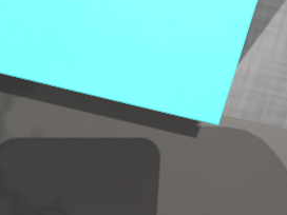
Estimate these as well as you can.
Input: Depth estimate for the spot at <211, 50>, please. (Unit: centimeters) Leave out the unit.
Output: 8.5
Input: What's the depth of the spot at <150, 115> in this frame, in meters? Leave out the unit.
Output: 0.107
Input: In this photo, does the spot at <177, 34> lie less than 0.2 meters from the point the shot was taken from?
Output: Yes.
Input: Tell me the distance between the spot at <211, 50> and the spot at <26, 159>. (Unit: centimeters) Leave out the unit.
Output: 5.3
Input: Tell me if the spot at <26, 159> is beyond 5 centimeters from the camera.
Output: Yes.
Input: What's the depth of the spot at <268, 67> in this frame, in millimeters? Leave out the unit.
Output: 103
